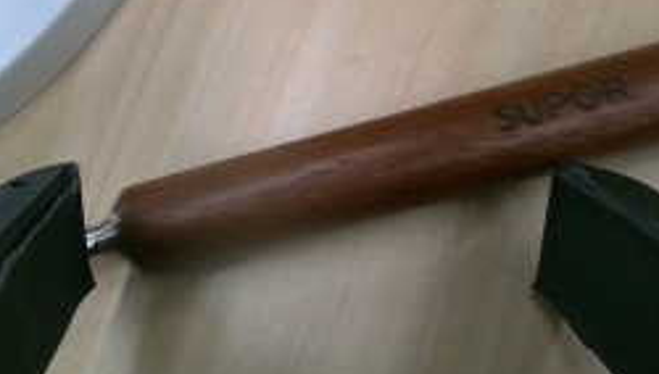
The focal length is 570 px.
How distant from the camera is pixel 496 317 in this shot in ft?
0.362

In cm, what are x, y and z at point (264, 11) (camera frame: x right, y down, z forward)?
(-1.5, -3.9, 12.6)

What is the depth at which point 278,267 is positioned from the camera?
4.46 inches

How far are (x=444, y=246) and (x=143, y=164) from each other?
0.064 metres

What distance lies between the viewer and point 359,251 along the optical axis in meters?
0.114

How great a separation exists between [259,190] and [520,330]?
54mm

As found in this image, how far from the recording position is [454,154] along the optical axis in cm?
10.7

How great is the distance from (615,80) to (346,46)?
2.01 inches

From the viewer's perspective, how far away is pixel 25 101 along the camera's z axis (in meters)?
0.122

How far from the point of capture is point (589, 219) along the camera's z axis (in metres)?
0.084

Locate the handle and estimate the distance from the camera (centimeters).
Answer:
(436,148), 10.7 centimeters

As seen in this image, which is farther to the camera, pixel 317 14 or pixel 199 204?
pixel 317 14

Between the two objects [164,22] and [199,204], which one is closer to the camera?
[199,204]

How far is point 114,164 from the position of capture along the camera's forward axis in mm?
119

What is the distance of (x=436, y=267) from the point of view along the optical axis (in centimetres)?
11.3

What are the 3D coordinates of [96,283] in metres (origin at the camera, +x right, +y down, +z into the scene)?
(-0.045, 0.018, 0.105)

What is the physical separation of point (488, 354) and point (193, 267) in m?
0.057
